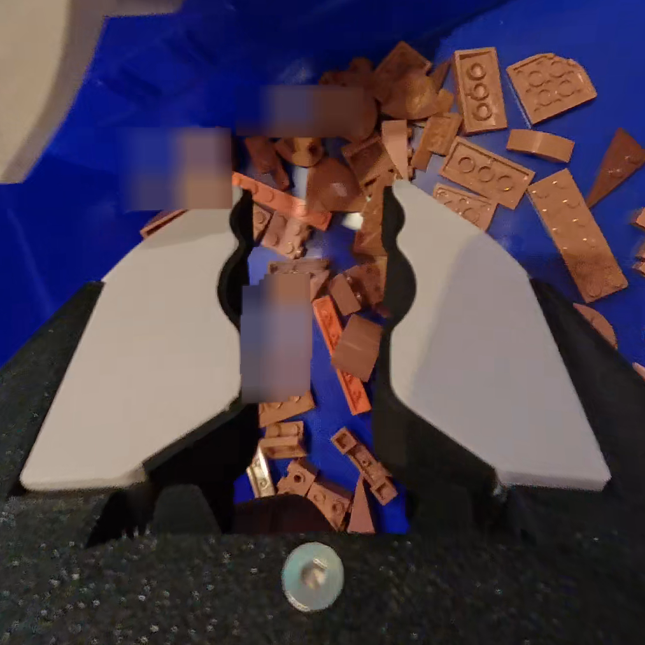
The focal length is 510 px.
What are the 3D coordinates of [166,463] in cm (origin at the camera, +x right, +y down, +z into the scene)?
(-2.0, 1.6, 6.9)

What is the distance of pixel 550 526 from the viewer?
6.3 cm

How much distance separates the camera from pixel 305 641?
52 millimetres

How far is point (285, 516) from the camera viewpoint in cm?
21.4

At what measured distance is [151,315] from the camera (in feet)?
0.287

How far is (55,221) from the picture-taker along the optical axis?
171 mm

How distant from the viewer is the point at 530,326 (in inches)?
3.35

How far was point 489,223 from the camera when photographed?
7.64 inches

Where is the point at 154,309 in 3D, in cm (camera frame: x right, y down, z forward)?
(-2.8, -0.4, 8.8)

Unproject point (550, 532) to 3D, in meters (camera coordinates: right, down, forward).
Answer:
(0.025, 0.022, 0.062)

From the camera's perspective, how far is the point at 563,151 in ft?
0.590

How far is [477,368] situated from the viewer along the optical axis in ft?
0.258
